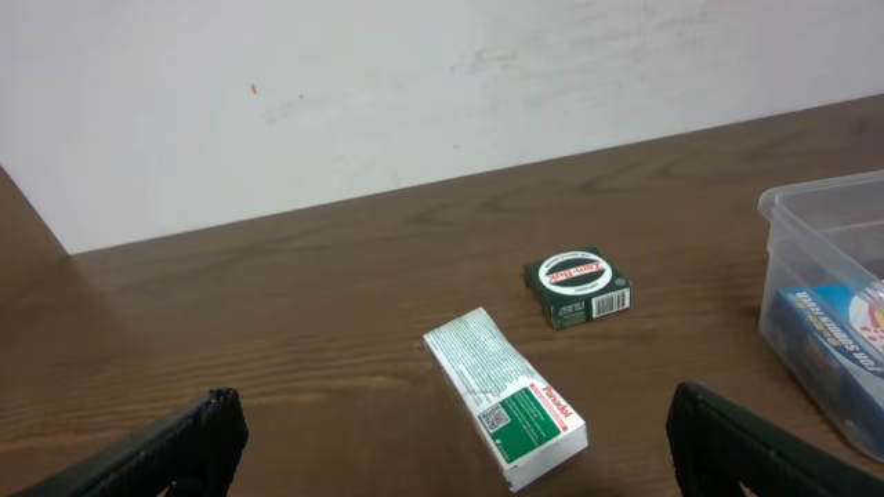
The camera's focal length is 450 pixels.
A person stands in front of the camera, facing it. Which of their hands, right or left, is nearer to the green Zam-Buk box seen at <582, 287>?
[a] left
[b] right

a

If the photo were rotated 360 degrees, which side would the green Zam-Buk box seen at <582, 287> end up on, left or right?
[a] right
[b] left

a

